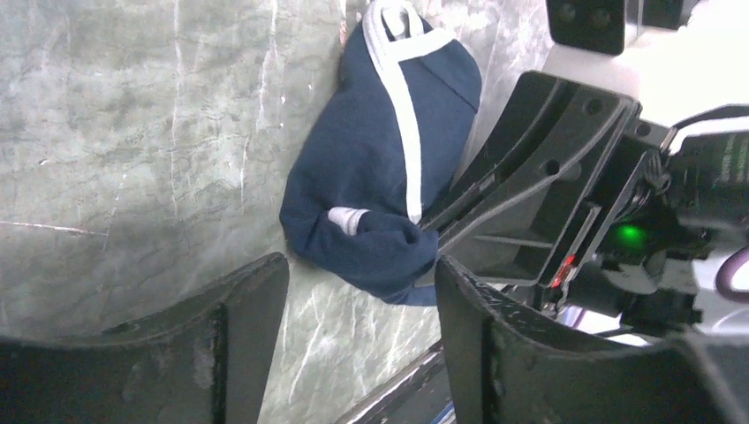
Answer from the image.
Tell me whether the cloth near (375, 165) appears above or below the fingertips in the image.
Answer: The cloth near (375, 165) appears above the fingertips in the image.
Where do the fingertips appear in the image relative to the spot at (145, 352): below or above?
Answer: In the image, the fingertips are above the spot at (145, 352).
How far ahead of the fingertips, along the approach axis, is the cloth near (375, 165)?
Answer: About 31 mm along the axis.
